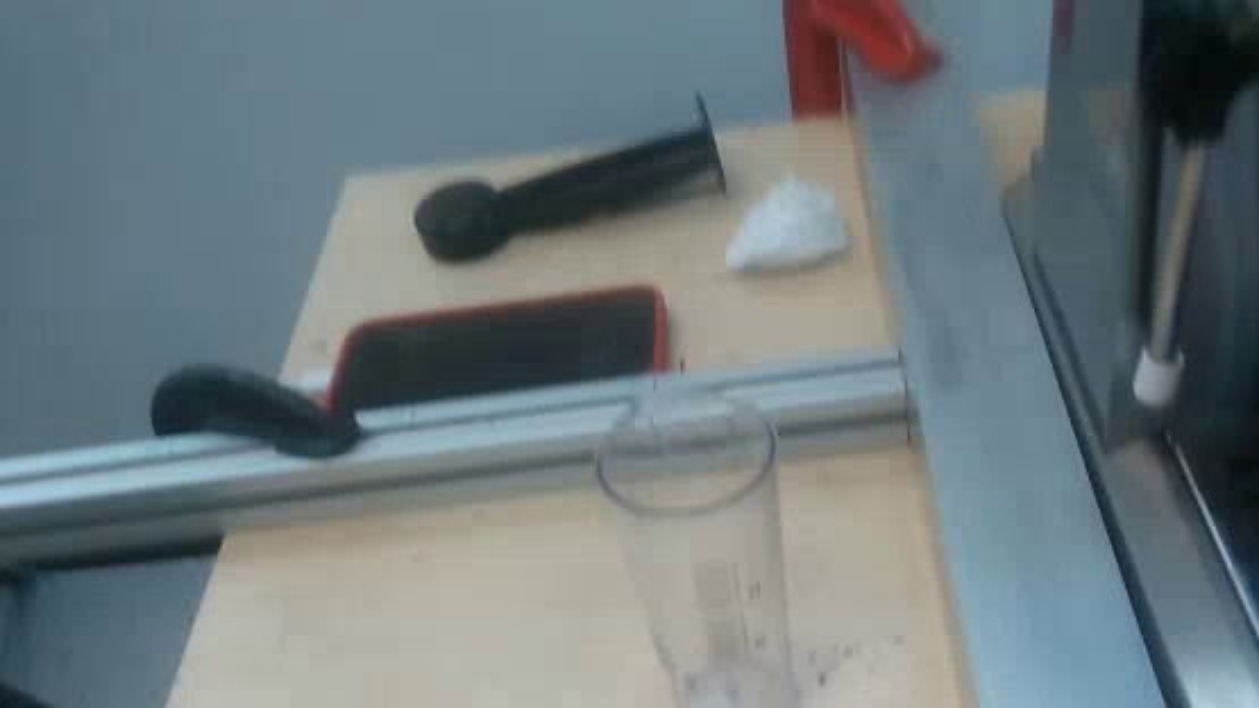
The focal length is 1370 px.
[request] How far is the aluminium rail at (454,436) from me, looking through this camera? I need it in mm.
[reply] 550 millimetres
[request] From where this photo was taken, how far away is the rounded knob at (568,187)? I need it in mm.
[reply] 704 millimetres
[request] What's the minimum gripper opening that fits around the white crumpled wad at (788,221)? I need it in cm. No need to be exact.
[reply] 5 centimetres
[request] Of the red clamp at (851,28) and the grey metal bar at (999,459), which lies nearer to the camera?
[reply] The grey metal bar
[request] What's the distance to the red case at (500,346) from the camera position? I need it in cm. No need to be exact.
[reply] 61 centimetres
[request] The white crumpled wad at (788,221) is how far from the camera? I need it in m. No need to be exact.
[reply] 0.65 metres
